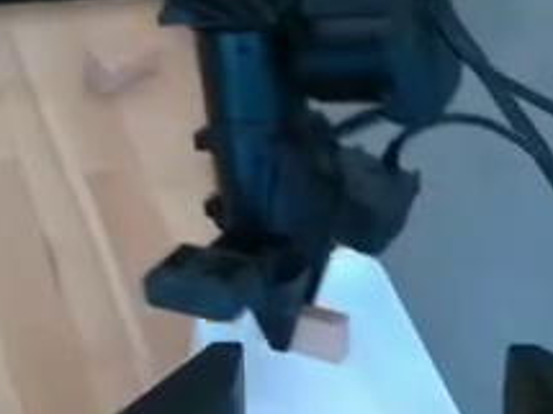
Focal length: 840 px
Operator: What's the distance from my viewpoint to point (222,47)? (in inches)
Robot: 16.0 inches
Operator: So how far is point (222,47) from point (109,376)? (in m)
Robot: 0.269 metres
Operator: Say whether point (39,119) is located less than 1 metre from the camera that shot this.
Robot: yes
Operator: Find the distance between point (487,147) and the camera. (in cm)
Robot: 209.8 centimetres
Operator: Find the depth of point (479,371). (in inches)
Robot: 66.7 inches
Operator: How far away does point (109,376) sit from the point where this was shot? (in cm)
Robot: 57.1 centimetres
